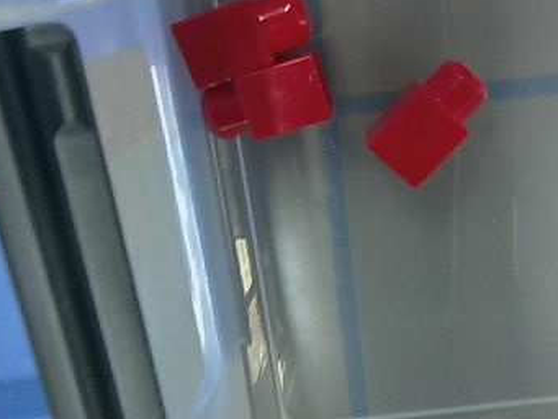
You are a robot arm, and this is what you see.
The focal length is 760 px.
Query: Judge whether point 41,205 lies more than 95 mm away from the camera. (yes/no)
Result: yes
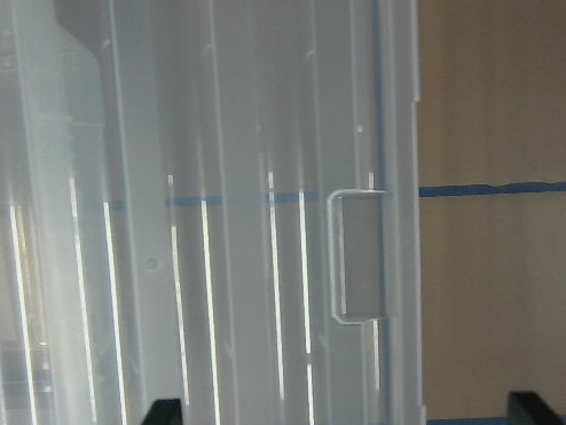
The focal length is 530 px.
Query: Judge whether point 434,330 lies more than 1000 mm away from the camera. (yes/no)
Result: no
